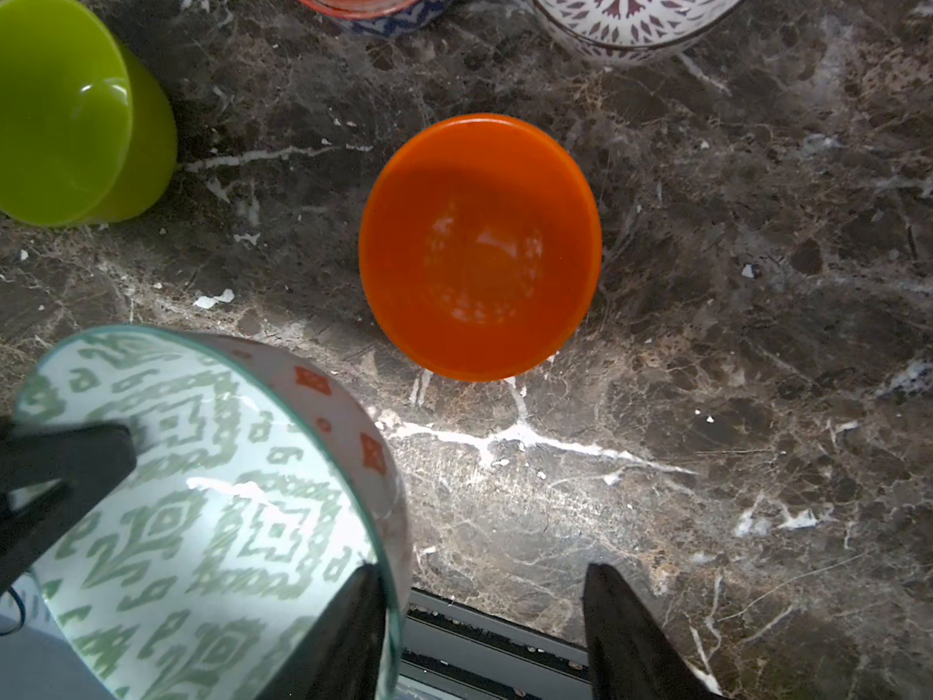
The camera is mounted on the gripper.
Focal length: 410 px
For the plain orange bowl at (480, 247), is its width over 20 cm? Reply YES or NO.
NO.
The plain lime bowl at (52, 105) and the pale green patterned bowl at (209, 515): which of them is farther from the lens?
The plain lime bowl.
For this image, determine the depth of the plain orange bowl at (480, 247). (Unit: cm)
22.3 cm.
